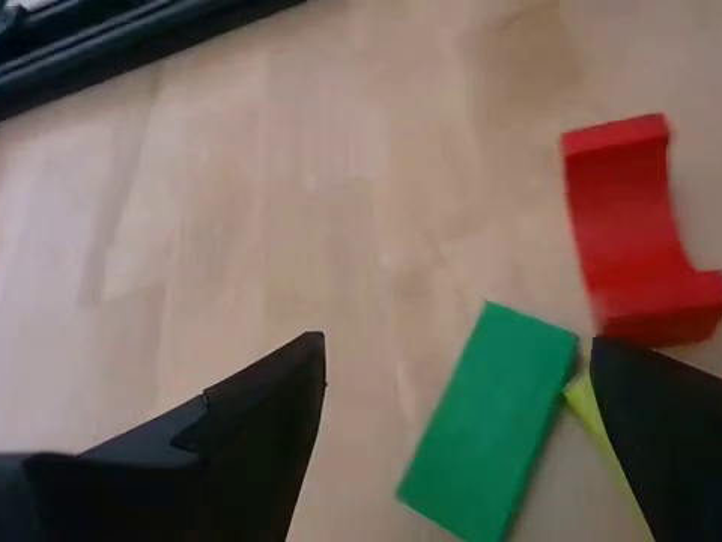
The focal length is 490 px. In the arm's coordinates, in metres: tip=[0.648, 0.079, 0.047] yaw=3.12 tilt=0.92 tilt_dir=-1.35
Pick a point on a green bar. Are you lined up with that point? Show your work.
Green bar: pixel (491, 417)
Going straight down, the gripper lands at: (488, 397)
Error right in the image ≈ 0.000 m
Error up in the image ≈ -0.006 m
Image right, in the arm's axes = (cos(yaw), sin(yaw)) = (cos(3.12), sin(3.12)) = (-1.000, 0.022)
Image up, in the arm's axes = (-sin(yaw), cos(yaw)) = (-0.022, -1.000)
Move = error right × image right + error up × image up = 0.000 × (-1.000, 0.022) + (-0.006) × (-0.022, -1.000) = (0.000, 0.006) m
Goal = tip + move = (0.648, 0.079) + (0.000, 0.006) = (0.648, 0.085) m
Length of the move = √(0.000² + 0.006²) = 0.006 m
Lined up (within 0.02 m)? 0.006 < 0.02, so yes
